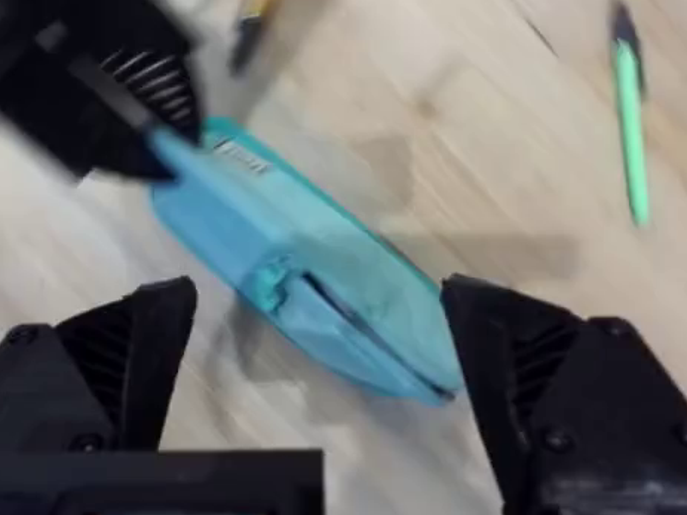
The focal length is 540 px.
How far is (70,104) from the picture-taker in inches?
8.90

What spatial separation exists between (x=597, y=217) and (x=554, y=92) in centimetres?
8.5

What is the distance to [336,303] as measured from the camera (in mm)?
270

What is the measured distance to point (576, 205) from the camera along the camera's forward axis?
0.359 meters

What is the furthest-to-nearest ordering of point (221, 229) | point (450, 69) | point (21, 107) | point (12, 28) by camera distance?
point (450, 69) > point (221, 229) > point (21, 107) > point (12, 28)

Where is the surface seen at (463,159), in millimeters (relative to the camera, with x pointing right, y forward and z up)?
(78, 358, 64)

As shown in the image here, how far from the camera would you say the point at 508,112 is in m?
0.356

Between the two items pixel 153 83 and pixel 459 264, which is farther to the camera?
pixel 459 264

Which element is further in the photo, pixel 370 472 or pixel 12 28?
pixel 370 472

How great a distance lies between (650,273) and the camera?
14.19 inches

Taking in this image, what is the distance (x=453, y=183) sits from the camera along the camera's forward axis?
1.178 feet

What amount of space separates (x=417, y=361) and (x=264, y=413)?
0.137 m

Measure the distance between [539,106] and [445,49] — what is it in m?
0.070

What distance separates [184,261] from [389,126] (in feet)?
0.539

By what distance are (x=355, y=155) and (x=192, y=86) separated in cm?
12.7

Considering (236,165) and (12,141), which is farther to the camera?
(12,141)

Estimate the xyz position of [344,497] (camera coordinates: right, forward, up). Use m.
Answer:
(0.001, 0.374, -0.165)

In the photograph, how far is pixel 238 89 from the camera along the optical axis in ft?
1.171

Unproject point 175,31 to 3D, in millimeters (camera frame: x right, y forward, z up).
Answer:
(-76, 240, 102)

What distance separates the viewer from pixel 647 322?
36.2 cm

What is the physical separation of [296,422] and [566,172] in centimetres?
24.3

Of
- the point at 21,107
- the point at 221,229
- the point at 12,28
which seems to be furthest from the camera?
the point at 221,229

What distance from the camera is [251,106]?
0.358 m
